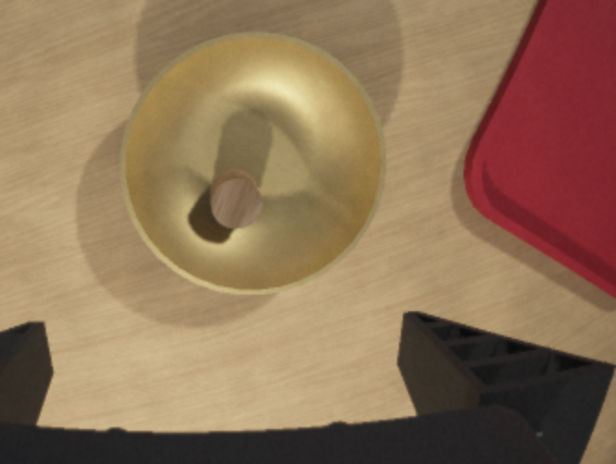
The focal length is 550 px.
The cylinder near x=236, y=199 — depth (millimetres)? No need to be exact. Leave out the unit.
279
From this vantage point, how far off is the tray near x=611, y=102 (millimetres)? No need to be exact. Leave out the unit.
333
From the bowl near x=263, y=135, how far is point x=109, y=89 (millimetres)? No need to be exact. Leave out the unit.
89
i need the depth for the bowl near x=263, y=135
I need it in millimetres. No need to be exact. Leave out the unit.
294
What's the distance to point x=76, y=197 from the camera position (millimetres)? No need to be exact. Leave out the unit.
289
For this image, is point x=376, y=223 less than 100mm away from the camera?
no
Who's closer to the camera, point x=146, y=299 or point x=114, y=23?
point x=114, y=23
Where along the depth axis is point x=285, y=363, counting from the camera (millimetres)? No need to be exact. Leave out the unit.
347
